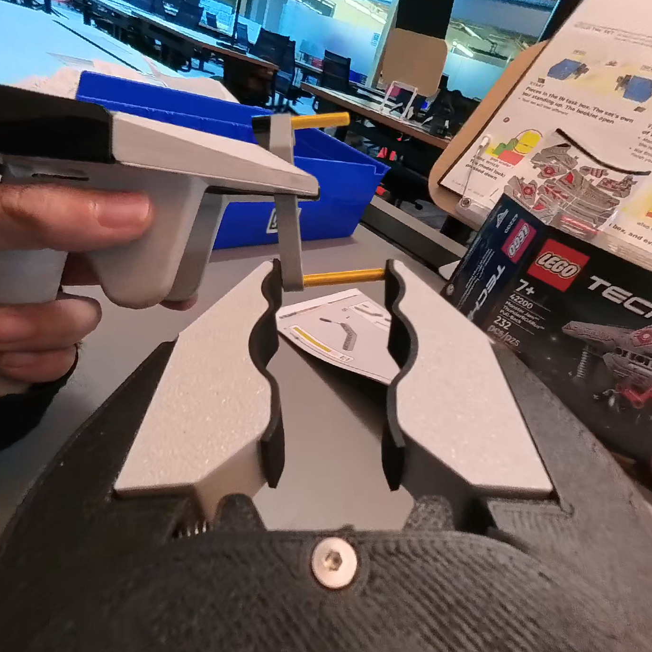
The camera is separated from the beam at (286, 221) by 14 centimetres.
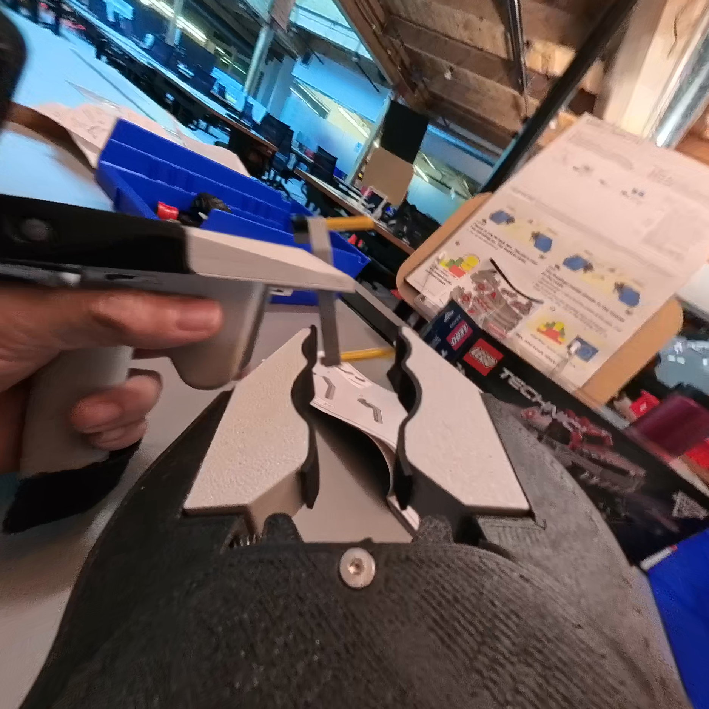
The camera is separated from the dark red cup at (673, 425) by 40 centimetres.
